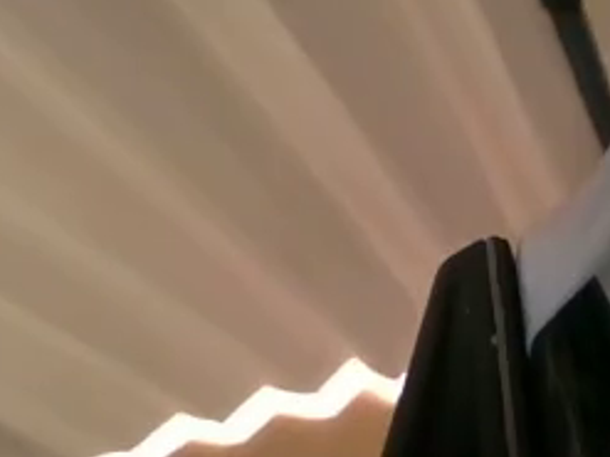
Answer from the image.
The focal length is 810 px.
whether the surface at x=393, y=364 is farther from the viewer than the surface at x=45, y=166
(Y/N)
Y
How much is the distance from the surface at x=292, y=455 to the surface at x=280, y=416?
0.09 m
Could you estimate how far the surface at x=60, y=440 is from the camera?
1.64 m
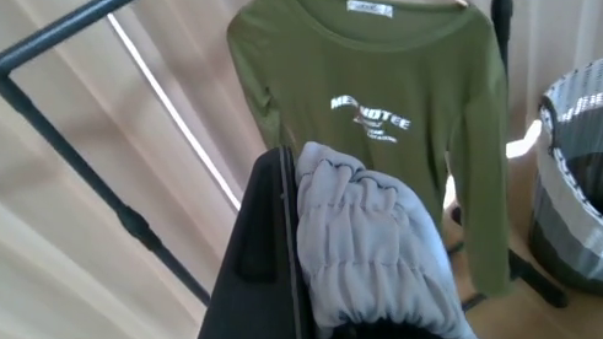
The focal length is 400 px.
whether the surface at x=373, y=44 is farther from the viewer than the surface at x=473, y=299
(Y/N)
N
How much is the distance from the surface at x=373, y=44 to the surface at x=392, y=22?
0.04 m
Could you estimate how far the surface at x=392, y=22 is from the camera?
0.55 m
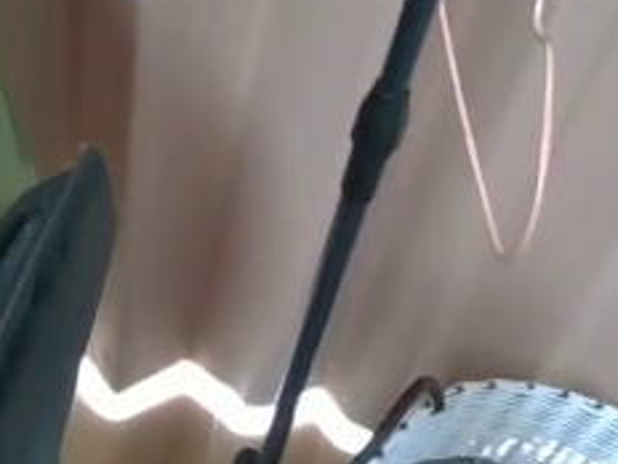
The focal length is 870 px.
whether the surface at x=134, y=430 is farther from the viewer than the surface at x=542, y=129
(Y/N)
Y
How much is the distance from the surface at x=193, y=236 to the surface at x=177, y=449?
0.31 m
Could you estimate how far the surface at x=75, y=70 is from the camera?
0.95 m
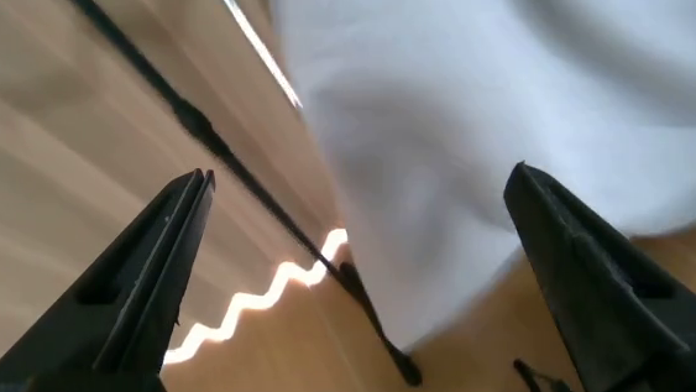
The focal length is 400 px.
whether the surface at x=255, y=242 is farther from the viewer than the surface at x=437, y=383
(Y/N)
Y
How much is the distance from the surface at x=48, y=278 to the surface at x=461, y=365?
1.02 m
Could you estimate how far the surface at x=425, y=354 is from the camera?
1.08 m
